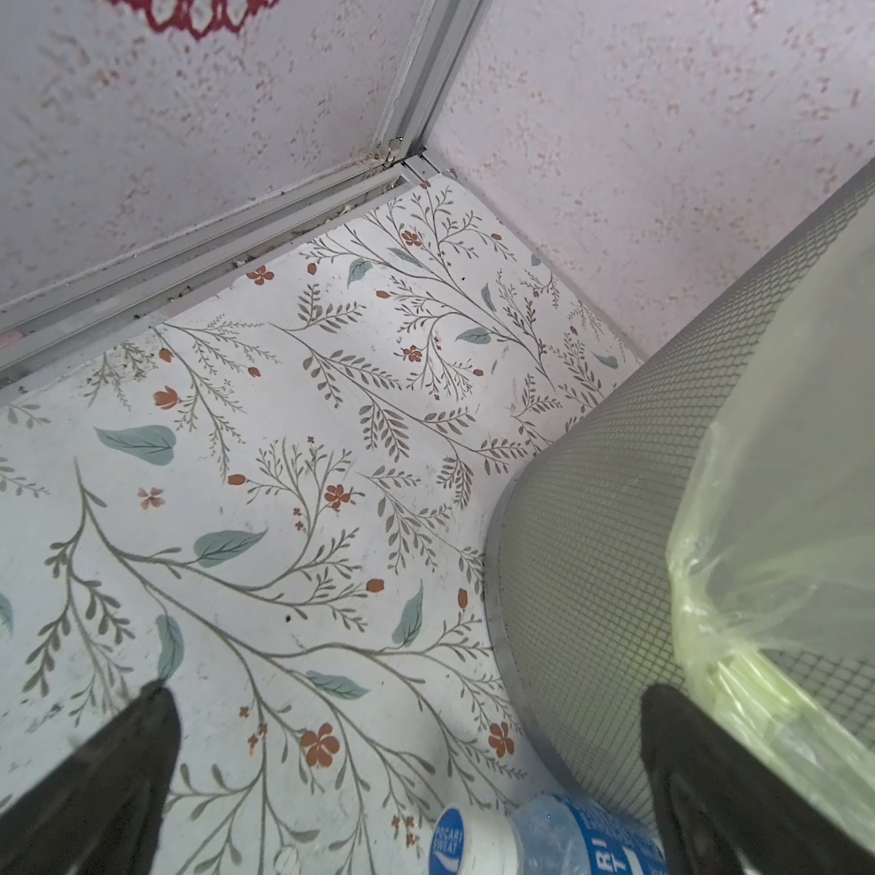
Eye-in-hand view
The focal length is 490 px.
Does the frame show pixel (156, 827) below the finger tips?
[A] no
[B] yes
B

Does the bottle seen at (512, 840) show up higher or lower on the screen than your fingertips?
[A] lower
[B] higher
A

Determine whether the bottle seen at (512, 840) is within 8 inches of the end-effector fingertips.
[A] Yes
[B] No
A

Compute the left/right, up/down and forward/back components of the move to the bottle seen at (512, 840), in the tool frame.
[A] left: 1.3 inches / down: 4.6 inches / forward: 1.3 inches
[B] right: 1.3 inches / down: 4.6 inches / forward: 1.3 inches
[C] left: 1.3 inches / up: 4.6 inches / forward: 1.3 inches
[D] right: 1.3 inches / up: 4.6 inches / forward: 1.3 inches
B

